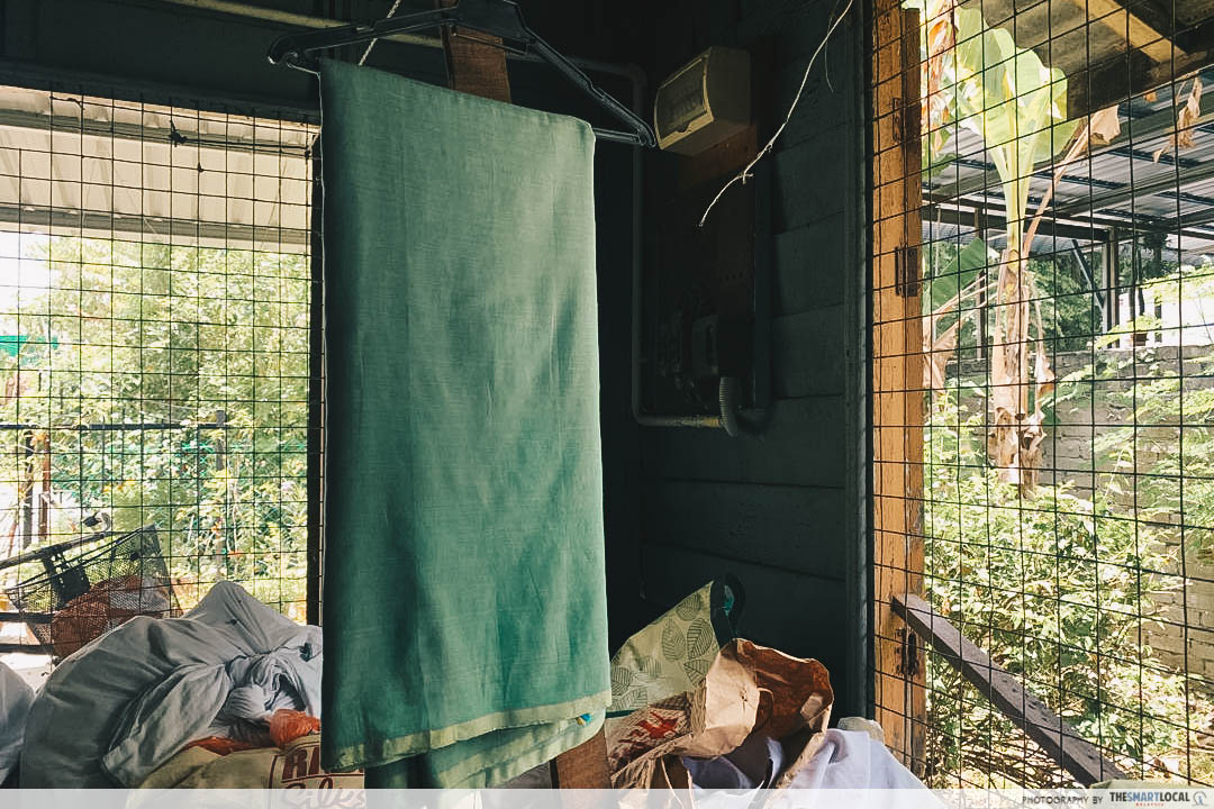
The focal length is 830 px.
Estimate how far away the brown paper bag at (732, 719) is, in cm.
134.9
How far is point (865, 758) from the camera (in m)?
1.342
